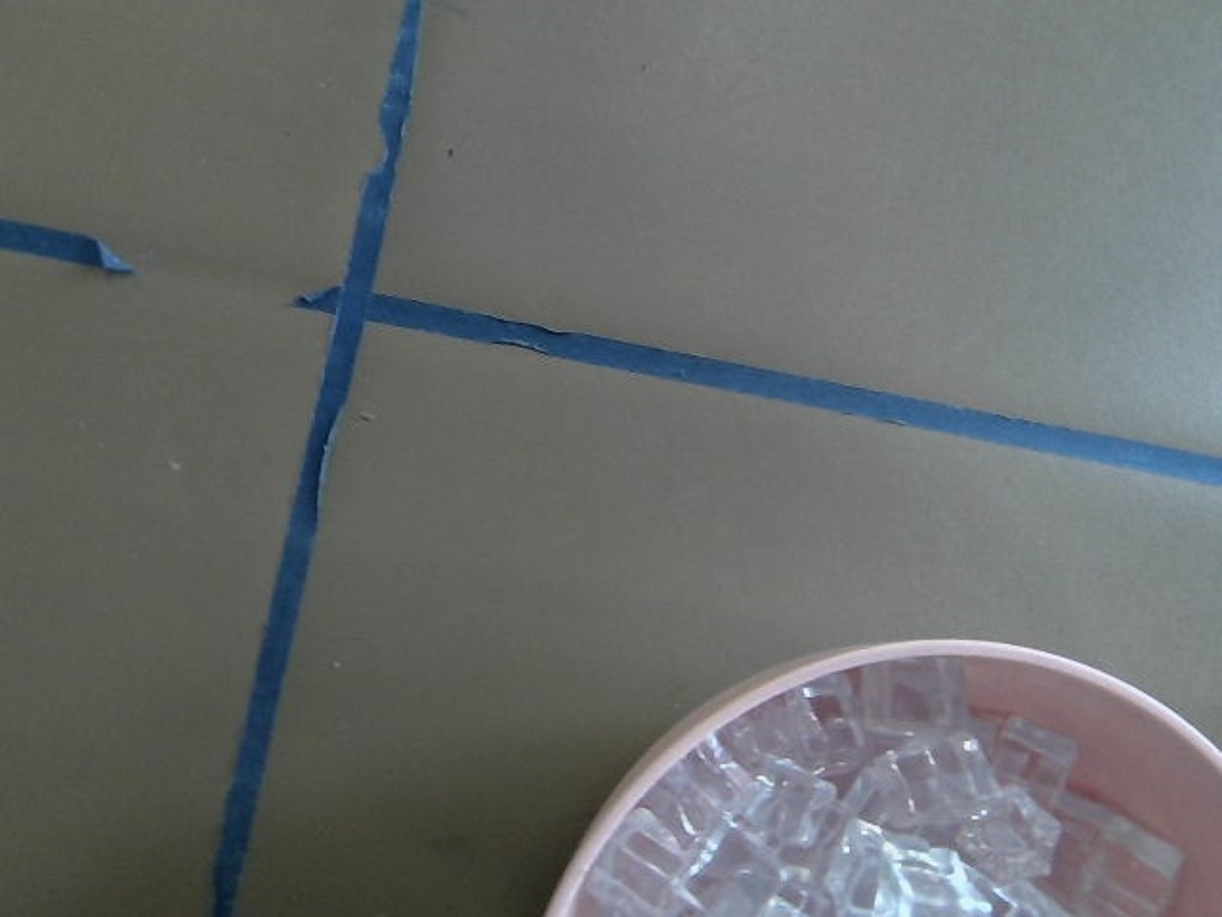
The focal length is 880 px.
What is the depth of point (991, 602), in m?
0.314
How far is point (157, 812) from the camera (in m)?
0.291
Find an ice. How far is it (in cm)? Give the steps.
Position in the image: (1007, 839)
Edges: (979, 810), (1047, 873)
Span in the image = √((1047 - 979)² + (873 - 810)²) = 93 px
Physical span ≈ 2.6 cm
Distance from the camera = focal length · physical span / span in the image = 880 · 2.6 / 93 = 24.6 cm
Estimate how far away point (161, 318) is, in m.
0.298
